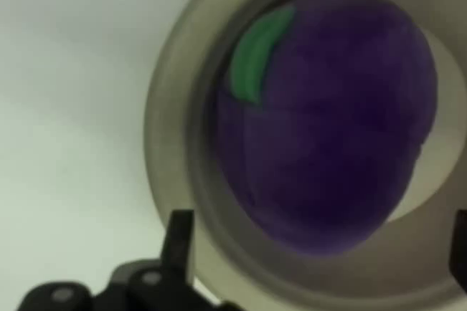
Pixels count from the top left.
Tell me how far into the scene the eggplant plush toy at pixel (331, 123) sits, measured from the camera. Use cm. about 13.3 centimeters
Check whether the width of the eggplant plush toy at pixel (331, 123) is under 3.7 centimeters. no
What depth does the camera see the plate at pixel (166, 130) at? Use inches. about 7.0 inches
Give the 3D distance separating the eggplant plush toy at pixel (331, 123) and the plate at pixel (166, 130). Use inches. about 2.5 inches
